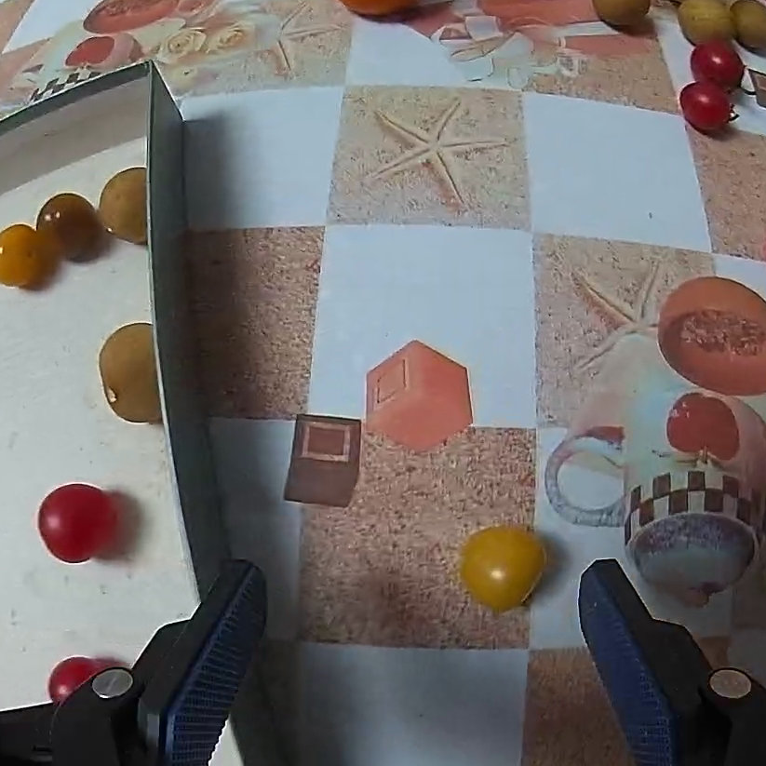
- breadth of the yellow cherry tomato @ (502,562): 2 cm
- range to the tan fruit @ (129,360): 14 cm
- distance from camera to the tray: 16 cm
